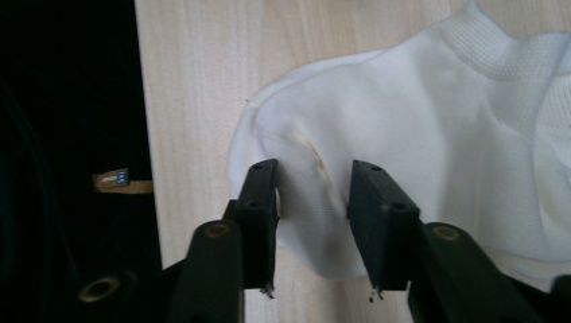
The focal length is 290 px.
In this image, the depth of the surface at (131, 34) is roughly 254 millimeters.
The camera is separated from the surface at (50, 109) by 230 millimeters.
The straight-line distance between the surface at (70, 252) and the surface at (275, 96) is 223 millimeters.
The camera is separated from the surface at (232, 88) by 140 millimeters.
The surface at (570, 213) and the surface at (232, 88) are 151 millimeters apart.
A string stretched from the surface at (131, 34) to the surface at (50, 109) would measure 90 millimeters.
